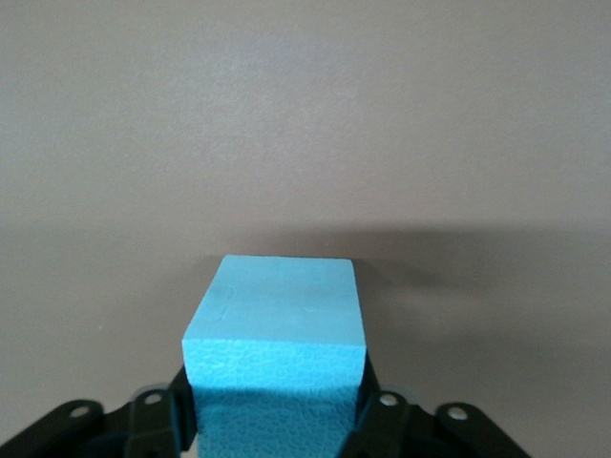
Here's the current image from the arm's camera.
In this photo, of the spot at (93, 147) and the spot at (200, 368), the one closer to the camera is the spot at (200, 368).
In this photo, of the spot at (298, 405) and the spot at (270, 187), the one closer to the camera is the spot at (298, 405).
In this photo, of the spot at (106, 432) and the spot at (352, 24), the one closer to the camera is the spot at (106, 432).
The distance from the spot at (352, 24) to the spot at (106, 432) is 0.19m.
